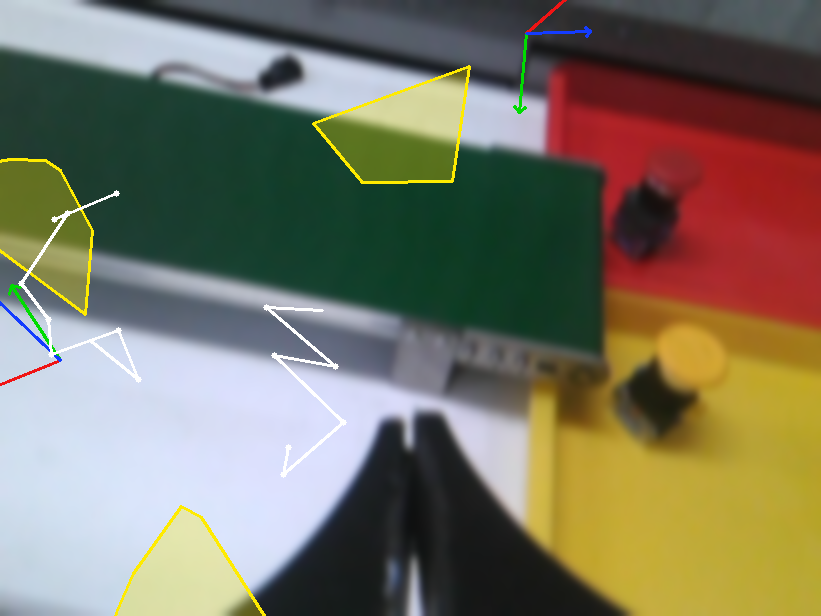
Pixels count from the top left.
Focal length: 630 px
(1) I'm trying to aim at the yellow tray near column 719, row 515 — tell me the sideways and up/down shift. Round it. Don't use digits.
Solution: Seventeen centimetres to the right, then seventeen centimetres down
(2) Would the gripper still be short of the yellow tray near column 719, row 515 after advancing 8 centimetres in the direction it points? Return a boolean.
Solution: True
